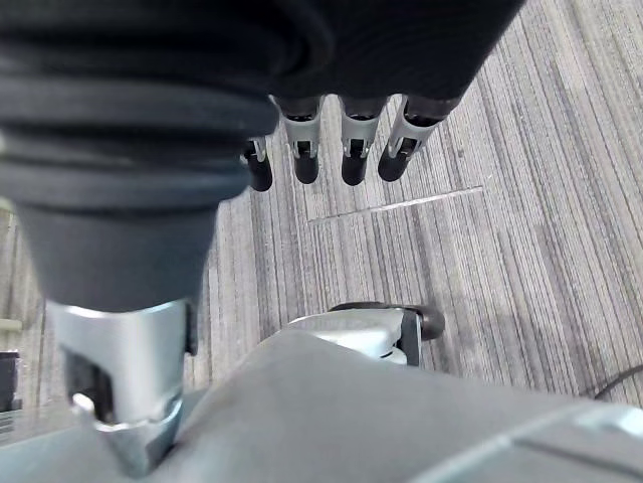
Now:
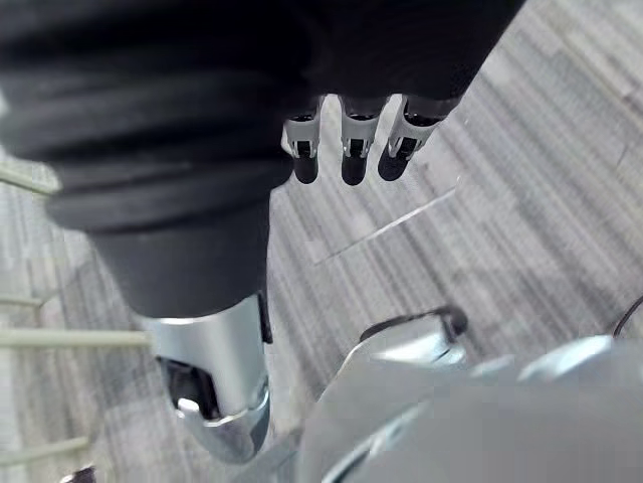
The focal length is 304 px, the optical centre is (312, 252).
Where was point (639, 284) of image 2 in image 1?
[631, 348]
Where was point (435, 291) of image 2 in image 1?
[421, 287]
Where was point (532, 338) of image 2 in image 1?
[503, 366]
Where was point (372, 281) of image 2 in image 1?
[361, 256]
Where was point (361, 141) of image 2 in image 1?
on the gripper
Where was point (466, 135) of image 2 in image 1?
[516, 131]
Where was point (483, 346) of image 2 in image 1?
[450, 359]
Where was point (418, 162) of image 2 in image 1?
[454, 146]
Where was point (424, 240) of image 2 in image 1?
[429, 231]
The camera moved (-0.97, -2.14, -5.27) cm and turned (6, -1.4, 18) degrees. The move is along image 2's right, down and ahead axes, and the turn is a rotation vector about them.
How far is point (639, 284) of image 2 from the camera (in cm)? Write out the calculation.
Match in image 1: (631, 348)
Lens distortion: too large to triangulate
Depth by eye ~ 45.5 cm
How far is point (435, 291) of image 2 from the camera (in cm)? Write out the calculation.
Match in image 1: (421, 287)
Lens distortion: small
Without the rotation = (421, 287) rotated by (-6, 1.4, -18) degrees = (441, 282)
Parallax in y = 282 - 291 = -9 px, too small to triangulate
Depth by eye ~ 54.2 cm
